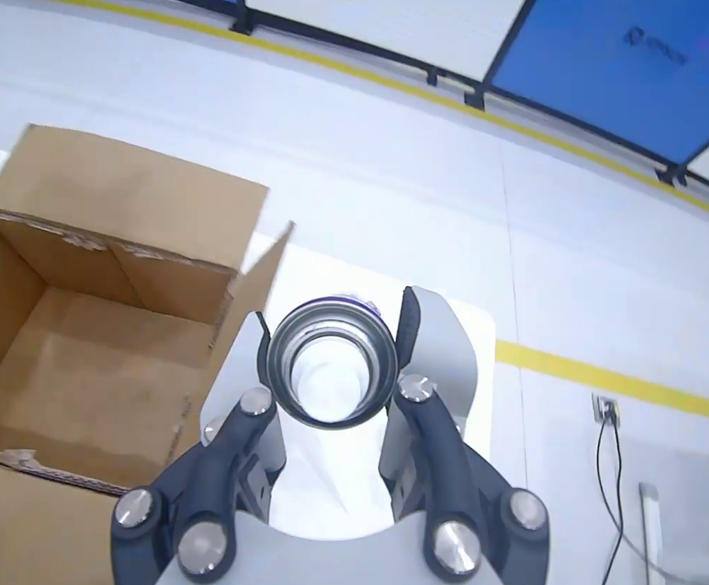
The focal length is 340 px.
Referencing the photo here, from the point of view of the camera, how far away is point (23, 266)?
42.3cm

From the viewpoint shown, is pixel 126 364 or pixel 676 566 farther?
pixel 676 566

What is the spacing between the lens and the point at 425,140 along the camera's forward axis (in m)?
1.83

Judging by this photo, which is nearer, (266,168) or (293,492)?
(293,492)

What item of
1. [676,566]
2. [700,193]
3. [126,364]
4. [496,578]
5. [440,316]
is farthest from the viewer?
[700,193]

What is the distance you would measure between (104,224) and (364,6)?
2.19 metres

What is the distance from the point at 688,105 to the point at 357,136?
2046 millimetres

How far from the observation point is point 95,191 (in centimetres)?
36.3

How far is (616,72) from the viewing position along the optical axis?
190.7 cm

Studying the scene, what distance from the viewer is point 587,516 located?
3.445 feet

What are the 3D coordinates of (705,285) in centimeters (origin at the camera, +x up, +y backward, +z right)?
(3.4, -183.4, 195.4)

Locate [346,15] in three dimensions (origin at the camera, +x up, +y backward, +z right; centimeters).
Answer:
(159.5, -194.7, -5.0)

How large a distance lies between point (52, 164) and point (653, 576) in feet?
5.78

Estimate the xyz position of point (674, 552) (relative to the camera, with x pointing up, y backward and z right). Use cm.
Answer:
(-86.9, -105.2, 107.3)

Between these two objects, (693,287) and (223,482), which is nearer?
(223,482)

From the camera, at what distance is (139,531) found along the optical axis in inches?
2.53

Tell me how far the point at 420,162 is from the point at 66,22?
2.05 meters

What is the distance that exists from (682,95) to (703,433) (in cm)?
190.8

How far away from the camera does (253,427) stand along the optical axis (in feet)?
0.27

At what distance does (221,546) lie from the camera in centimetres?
5.4

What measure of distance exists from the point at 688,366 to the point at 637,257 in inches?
23.34

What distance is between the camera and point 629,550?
102.4cm

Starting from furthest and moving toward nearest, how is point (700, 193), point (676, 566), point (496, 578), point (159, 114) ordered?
point (700, 193) → point (159, 114) → point (676, 566) → point (496, 578)
